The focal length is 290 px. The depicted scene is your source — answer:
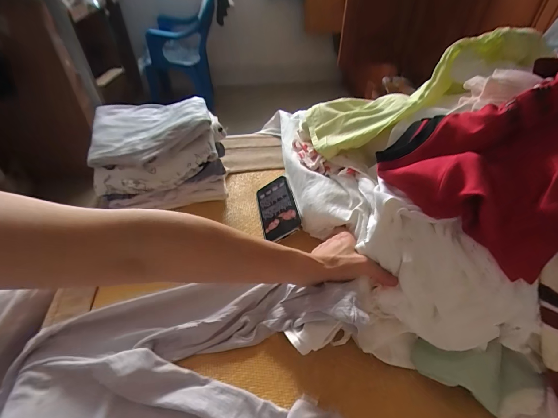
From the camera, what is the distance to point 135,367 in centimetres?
33.7

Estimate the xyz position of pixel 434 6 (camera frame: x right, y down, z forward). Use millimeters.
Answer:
(641, -835, 1215)

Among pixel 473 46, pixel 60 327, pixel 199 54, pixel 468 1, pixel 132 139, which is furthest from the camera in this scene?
pixel 199 54

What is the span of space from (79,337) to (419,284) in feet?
1.447

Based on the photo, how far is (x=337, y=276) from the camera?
0.368 m

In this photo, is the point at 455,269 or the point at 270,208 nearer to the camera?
the point at 455,269

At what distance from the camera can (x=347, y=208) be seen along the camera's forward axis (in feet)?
1.462

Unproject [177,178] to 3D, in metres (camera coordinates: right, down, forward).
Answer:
(-0.185, -0.056, 0.538)

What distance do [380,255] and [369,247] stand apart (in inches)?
0.70

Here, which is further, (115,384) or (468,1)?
(468,1)

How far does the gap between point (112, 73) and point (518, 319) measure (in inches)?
76.53

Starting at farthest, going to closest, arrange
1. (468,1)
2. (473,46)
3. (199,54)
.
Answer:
(199,54) > (468,1) > (473,46)

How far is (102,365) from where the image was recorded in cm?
34.1

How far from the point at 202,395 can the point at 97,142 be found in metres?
0.460

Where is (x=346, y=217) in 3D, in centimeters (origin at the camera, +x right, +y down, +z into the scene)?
(9.8, 1.3, 43.1)

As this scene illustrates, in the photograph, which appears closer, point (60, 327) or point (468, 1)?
point (60, 327)

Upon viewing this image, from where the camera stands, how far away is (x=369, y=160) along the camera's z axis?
0.511 metres

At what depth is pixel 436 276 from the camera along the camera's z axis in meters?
0.348

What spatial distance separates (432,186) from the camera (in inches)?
13.48

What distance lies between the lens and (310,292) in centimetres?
38.6

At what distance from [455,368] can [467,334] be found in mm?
41

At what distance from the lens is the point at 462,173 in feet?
1.058

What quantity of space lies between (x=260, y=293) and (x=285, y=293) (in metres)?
0.036
